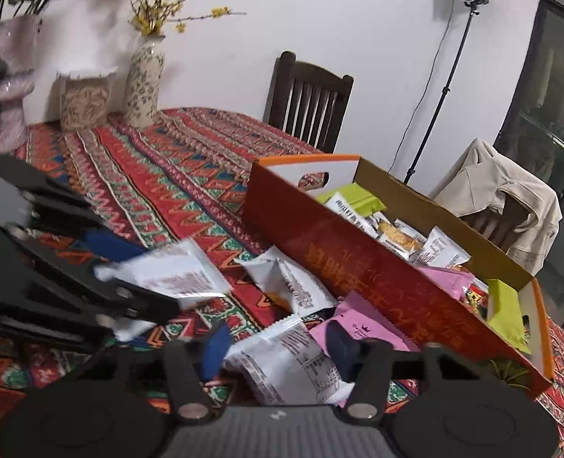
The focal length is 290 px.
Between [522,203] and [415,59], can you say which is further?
[415,59]

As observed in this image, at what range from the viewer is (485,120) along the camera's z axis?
50.88 inches

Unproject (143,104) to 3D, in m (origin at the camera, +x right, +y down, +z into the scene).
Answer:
(-0.260, -0.246, 0.468)

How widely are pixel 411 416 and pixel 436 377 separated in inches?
0.91

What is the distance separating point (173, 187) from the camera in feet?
1.060

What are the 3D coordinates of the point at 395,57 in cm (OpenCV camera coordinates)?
(53.9, -84.2, 112.5)

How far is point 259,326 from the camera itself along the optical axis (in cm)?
19.2

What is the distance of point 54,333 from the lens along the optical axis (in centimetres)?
7.9

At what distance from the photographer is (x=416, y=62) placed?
4.062 ft

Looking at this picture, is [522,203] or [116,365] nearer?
[116,365]

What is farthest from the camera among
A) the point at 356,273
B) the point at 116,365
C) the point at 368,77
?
the point at 368,77

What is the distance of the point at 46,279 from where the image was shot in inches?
3.26

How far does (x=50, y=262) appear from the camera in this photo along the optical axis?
9.1 cm

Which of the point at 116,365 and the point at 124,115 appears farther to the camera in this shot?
the point at 124,115

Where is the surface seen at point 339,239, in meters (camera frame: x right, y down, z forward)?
(0.044, 0.008, 0.220)

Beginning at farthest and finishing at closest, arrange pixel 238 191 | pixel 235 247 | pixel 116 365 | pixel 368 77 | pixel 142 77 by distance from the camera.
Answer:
pixel 368 77, pixel 142 77, pixel 238 191, pixel 235 247, pixel 116 365

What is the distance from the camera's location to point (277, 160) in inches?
11.30

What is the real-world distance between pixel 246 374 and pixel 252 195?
0.178m

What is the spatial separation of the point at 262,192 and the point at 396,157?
5.158ft

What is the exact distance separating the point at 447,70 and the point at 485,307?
62.83 inches

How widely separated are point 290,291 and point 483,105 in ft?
5.794

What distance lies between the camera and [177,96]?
650 mm

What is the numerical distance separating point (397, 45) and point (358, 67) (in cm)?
32.2
